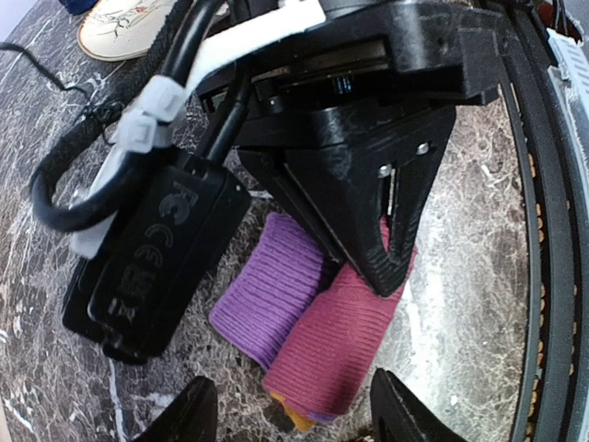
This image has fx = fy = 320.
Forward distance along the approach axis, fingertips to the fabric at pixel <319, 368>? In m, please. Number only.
0.017
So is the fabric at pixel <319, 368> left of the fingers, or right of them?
right
